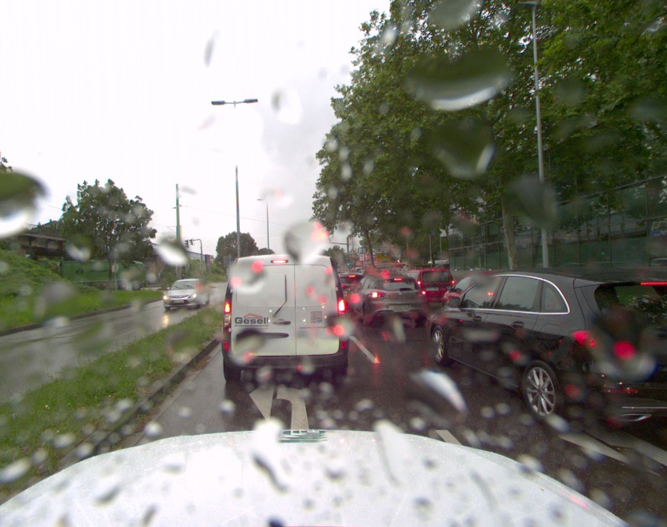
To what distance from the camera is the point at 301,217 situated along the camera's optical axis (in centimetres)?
555

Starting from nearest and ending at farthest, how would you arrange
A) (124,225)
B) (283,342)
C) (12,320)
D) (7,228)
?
(283,342), (12,320), (7,228), (124,225)

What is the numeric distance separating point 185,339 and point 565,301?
19.6ft

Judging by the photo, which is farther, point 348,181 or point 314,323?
point 348,181

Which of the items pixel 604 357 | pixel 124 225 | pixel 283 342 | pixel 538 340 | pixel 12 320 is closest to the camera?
pixel 604 357

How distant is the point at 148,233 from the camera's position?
1241 inches

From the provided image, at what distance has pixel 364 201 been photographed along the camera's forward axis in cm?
3548

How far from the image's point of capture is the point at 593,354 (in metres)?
3.92

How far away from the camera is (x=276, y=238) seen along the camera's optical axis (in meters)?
5.59

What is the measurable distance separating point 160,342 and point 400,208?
2740 centimetres

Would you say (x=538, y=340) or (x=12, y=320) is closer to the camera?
(x=538, y=340)

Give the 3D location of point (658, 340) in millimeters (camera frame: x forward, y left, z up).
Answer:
(3787, -2603, -624)

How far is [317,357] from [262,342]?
2.43ft

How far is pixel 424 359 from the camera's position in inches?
456

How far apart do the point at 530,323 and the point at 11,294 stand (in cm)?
2754

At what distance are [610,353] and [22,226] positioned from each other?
23.3 meters

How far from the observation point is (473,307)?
20.3ft

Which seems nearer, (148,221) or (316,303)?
(316,303)

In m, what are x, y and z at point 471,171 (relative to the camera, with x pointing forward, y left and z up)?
(18.25, -5.50, 3.71)

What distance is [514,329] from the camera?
4753mm

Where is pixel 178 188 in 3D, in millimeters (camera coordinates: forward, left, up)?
(51322, 19665, 9298)

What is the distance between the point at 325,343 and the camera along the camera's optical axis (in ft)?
18.4

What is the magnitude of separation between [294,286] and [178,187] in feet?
166
